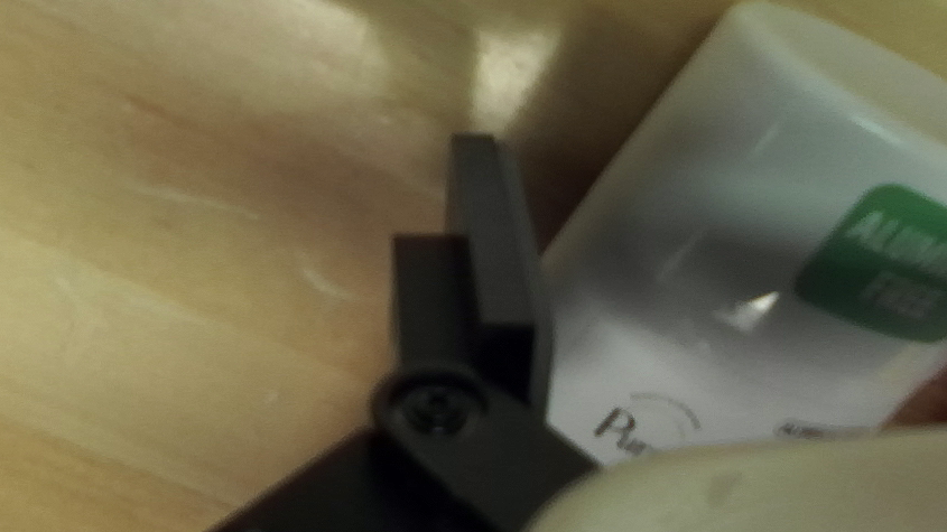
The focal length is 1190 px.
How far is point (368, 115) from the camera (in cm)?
16.2
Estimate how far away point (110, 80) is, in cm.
15.9
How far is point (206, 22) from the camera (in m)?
0.155
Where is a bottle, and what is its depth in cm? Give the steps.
Position in the image: (832, 246)
Edges: (623, 148), (923, 380)
Span in pixels = √((923 - 623)² + (380 - 148)²) = 379 px
Real span ≈ 4.9 cm
Distance from the camera = focal length × real span / span in pixels = 1190 × 4.9 / 379 = 15.4 cm
